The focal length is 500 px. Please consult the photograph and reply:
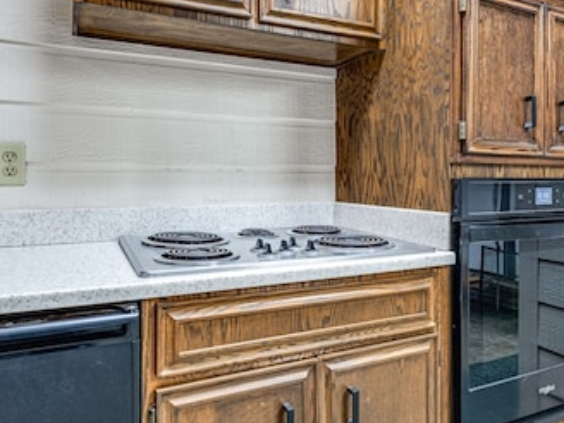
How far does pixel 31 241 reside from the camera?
5.02 ft

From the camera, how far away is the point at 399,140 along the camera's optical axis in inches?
63.6

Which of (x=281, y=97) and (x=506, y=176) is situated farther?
(x=281, y=97)

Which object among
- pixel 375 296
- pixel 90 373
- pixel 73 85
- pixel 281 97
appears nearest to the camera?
pixel 90 373

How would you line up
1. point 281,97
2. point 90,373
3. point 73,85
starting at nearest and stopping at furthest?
1. point 90,373
2. point 73,85
3. point 281,97

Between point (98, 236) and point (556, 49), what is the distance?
1615 mm

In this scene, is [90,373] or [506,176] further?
[506,176]

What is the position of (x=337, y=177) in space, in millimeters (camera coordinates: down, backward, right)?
(-138, -1969, 225)

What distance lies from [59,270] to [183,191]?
0.63 metres

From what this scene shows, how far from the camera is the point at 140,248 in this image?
4.67 feet

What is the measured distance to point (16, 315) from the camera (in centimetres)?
96

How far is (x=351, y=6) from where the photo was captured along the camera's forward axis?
5.19 ft

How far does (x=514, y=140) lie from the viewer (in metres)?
1.51

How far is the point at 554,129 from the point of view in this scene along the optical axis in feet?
5.21

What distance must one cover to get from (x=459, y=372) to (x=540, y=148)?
0.74 m

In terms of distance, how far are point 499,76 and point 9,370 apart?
1.46 metres

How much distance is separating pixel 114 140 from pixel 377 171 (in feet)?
2.94

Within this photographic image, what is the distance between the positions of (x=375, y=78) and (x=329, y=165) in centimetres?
41

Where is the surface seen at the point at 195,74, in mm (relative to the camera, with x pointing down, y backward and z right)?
(-485, -1728, -305)

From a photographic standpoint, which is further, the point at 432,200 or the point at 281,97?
the point at 281,97

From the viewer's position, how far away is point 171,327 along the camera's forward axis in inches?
43.2

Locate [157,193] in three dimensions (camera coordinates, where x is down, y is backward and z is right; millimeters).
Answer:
(-66, -1710, -424)

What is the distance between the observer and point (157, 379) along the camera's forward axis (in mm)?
1091
